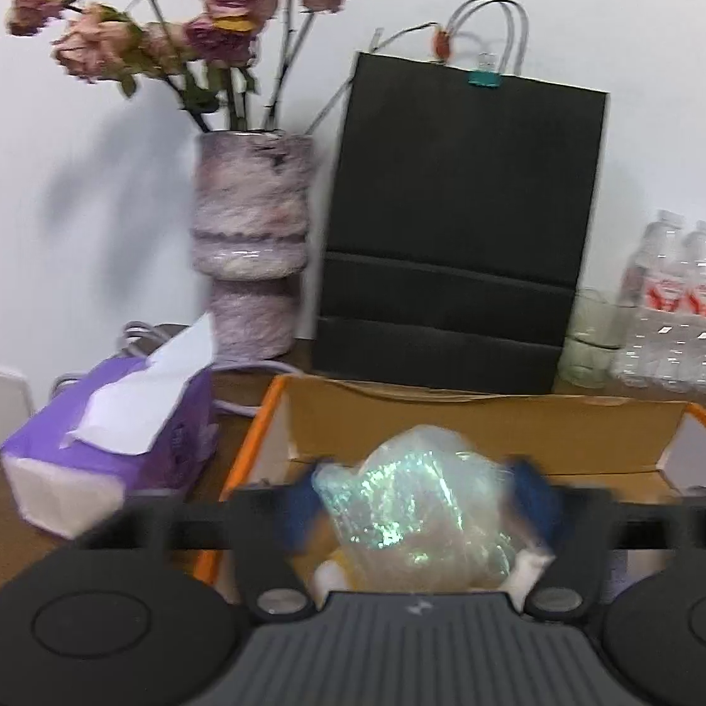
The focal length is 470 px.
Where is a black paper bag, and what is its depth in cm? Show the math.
Location: (461, 205)
Opposite edges: (330, 211), (583, 251)
Size in the image = sqrt((583 - 330)^2 + (251 - 211)^2) = 256 px
True size ≈ 24.6 cm
Distance from the camera = focal length * true size / size in the image = 470 * 24.6 / 256 = 45.2 cm
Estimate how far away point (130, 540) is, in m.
0.08
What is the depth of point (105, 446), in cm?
19.0
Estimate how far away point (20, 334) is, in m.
0.59
